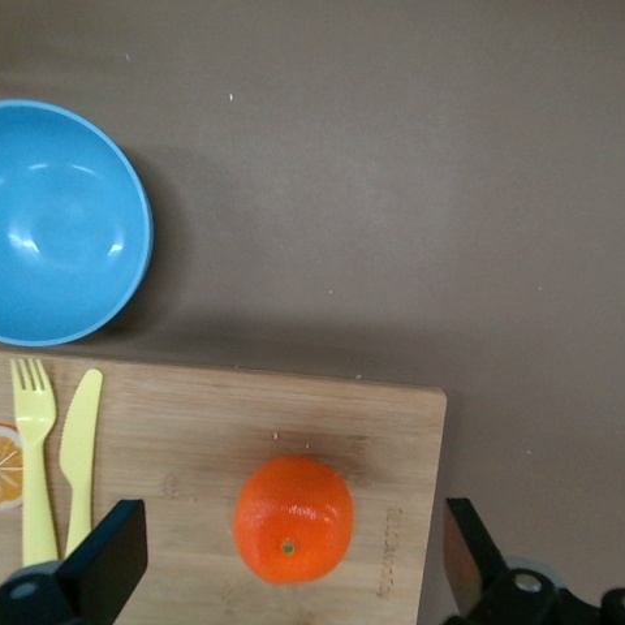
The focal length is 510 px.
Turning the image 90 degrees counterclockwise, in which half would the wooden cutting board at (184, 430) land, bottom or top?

bottom

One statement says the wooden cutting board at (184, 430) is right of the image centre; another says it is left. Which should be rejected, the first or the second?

the first

